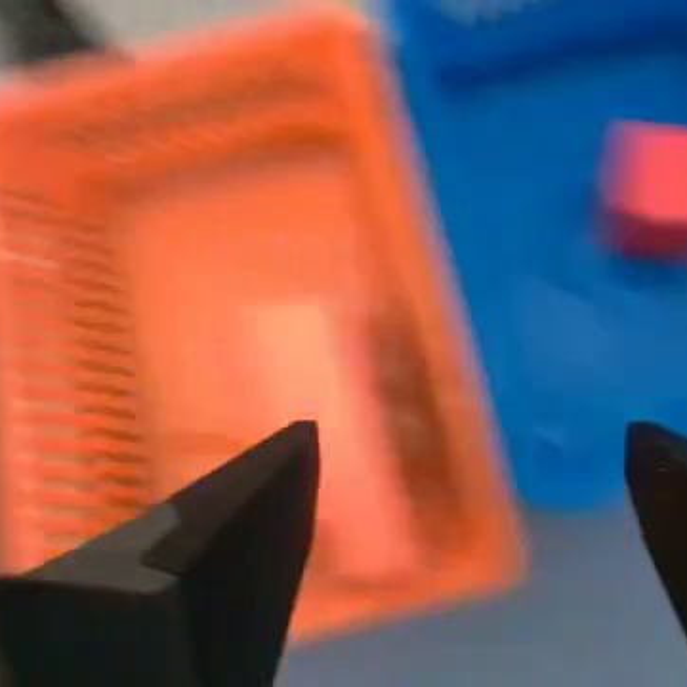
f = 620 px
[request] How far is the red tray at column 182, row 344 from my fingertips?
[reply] 12.6 cm
